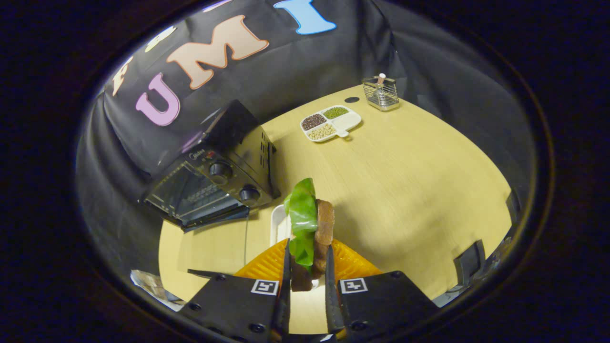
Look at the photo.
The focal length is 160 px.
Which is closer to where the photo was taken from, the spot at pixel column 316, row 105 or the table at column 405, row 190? the table at column 405, row 190
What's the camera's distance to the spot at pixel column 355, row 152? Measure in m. 0.308 meters
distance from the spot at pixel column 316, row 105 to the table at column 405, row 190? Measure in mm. 477 millimeters
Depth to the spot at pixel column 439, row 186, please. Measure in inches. 7.8 inches
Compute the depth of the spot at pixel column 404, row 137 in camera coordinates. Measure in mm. 283 millimeters
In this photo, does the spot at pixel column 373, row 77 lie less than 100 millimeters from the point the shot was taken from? no
